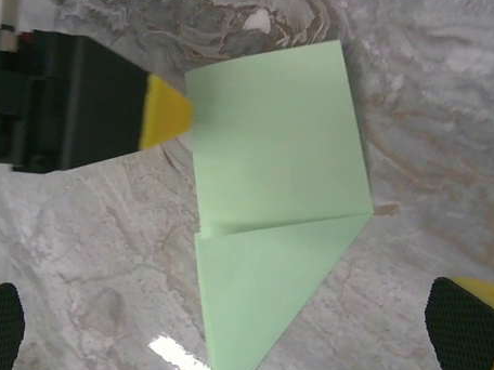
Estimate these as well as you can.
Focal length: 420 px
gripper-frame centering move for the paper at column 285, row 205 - right: 0.035 m; down: 0.059 m
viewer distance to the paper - 0.233 m
